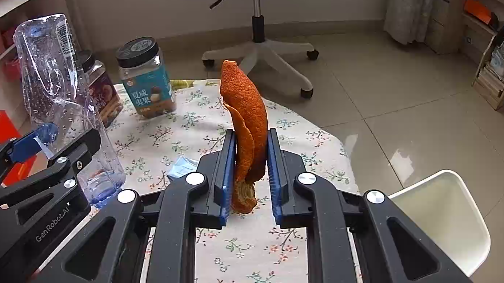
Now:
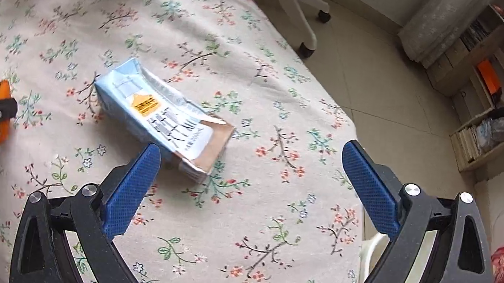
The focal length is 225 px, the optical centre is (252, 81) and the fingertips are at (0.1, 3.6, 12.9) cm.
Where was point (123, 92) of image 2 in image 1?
[183, 174]
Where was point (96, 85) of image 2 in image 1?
[167, 175]
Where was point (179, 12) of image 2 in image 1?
[196, 119]
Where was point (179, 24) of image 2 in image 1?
[199, 126]
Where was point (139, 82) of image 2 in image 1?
[190, 167]
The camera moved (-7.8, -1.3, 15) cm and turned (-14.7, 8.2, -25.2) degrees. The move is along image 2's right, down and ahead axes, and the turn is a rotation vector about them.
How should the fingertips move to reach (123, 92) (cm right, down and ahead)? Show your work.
Same point in image 1: (183, 174)
Lens distortion: too large to triangulate
Depth ≈ 16.1 cm
Right of the camera ≈ -10.5 cm
Down from the camera ≈ 0.9 cm
From the fingertips = (right, down, depth) - fingertips = (-10.5, 0.9, 16.1) - (0.1, 3.6, 12.9) = (-10.6, -2.7, 3.2) cm
Between the fingers? no
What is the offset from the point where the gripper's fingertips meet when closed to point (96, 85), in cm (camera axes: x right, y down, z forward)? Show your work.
Same point in image 1: (167, 175)
Lens distortion: too large to triangulate
Depth ≈ 15.1 cm
Right of the camera ≈ -12.7 cm
Down from the camera ≈ 0.3 cm
From the fingertips = (right, down, depth) - fingertips = (-12.7, 0.3, 15.1) - (0.1, 3.6, 12.9) = (-12.8, -3.3, 2.2) cm
Between the fingers? no
